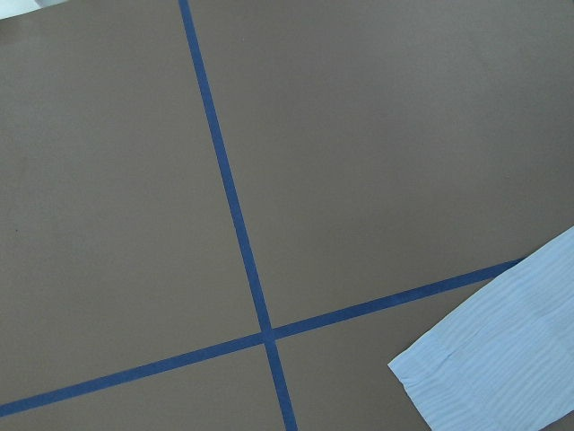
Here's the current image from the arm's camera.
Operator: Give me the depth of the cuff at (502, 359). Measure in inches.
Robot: 14.1 inches
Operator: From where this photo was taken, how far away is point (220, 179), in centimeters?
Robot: 40.2 centimeters
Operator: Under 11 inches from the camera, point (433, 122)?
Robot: no
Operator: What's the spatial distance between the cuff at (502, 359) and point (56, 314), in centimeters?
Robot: 39.8 centimeters
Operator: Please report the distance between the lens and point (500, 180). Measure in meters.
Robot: 0.391 meters
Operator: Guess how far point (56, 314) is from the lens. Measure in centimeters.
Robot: 38.1 centimeters
